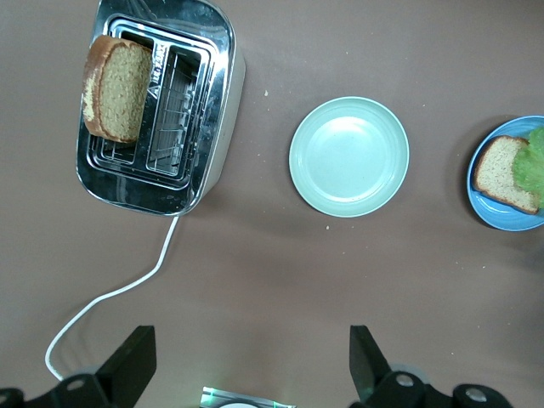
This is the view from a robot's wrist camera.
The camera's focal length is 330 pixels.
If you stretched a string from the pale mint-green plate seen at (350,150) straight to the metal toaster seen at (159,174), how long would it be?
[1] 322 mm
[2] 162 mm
[1] 322 mm

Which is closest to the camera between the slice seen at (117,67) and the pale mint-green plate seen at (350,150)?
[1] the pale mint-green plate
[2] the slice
[2] the slice

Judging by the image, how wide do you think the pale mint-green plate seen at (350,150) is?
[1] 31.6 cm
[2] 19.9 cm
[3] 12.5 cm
[2] 19.9 cm

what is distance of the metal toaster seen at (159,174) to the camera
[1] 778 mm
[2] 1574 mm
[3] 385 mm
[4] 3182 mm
[3] 385 mm

